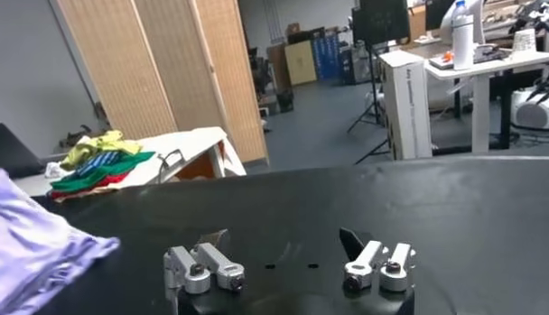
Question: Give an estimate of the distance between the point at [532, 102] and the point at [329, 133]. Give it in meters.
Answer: Looks like 1.85 metres.

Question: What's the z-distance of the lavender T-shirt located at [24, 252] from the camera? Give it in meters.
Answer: It's about 0.45 metres away.

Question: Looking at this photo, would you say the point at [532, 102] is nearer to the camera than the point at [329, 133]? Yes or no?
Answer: Yes

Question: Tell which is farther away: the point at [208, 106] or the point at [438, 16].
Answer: the point at [438, 16]

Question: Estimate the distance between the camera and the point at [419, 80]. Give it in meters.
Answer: It's roughly 1.14 metres from the lens.

